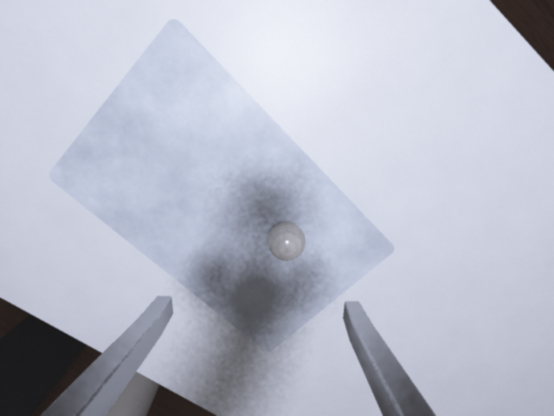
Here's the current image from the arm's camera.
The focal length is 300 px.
Query: Roughly how far is the ball at (286,241) from the spot at (19,235) in the actual scene? Answer in m. Use a full sentence.
Result: The actual distance between the ball at (286,241) and the spot at (19,235) is close to 0.343 m.
Query: Which lies at the greater depth: the spot at (50,380) or the ball at (286,241)? Use a full sentence.
Result: From the camera's viewpoint, the farther of the spot at (50,380) and the ball at (286,241) is the spot at (50,380).
Query: Depth to the spot at (367,128), please. Answer in m. Use a full sentence.
Result: The spot at (367,128) sits 0.344 m from the camera.
Query: So how far away from us is the spot at (19,235) in this picture? Answer in m. Use a full sentence.
Result: The depth of the spot at (19,235) is 0.382 m.
Query: Checking: how far is the spot at (263,194) from my camera right now? Answer in m. Use a full sentence.
Result: The camera depth at the spot at (263,194) is 0.367 m.
